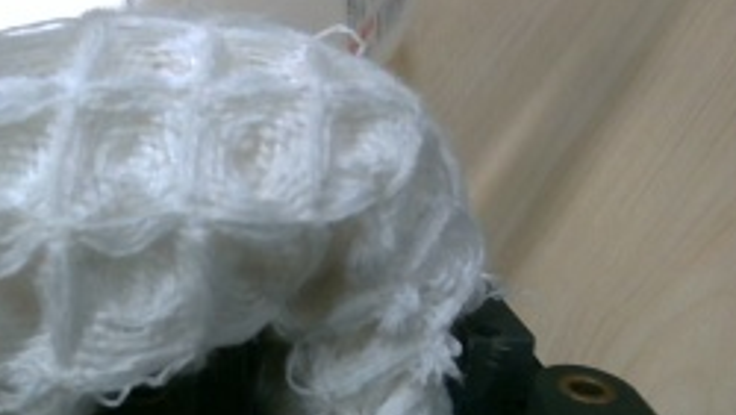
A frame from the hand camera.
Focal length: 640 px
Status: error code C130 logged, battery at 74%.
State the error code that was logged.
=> Error code C130
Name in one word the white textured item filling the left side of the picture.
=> Cloth
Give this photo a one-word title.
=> Cloth
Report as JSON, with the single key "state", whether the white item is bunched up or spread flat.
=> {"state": "bunched up"}
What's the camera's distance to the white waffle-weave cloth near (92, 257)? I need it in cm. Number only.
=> 5.7
